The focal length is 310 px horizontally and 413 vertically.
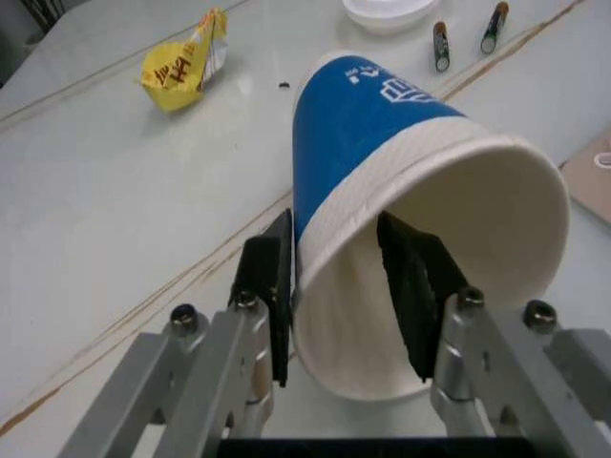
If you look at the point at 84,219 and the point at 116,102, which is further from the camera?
the point at 116,102

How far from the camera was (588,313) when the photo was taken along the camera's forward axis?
0.423 feet

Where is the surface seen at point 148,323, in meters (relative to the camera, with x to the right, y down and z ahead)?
(-0.092, 0.042, 0.181)

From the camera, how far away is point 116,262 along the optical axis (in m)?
0.22

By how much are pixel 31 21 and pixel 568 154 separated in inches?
117.23

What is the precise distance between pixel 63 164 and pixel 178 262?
205 mm

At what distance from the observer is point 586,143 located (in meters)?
0.17

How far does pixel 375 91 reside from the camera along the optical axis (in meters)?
0.12

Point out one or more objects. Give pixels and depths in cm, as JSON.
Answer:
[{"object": "blue paper cup", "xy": [382, 123], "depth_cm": 10.9}]

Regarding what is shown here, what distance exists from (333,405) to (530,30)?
257 mm

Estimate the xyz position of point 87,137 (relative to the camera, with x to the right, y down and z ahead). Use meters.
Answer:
(-0.231, -0.073, 0.327)

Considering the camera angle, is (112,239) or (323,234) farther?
(112,239)

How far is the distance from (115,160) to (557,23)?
0.38 meters

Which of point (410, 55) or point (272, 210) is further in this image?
point (410, 55)

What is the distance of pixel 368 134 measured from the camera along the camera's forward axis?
4.28 inches

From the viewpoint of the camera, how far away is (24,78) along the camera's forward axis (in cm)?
49.7

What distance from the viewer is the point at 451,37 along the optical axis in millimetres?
256

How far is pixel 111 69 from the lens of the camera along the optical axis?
41.7 centimetres
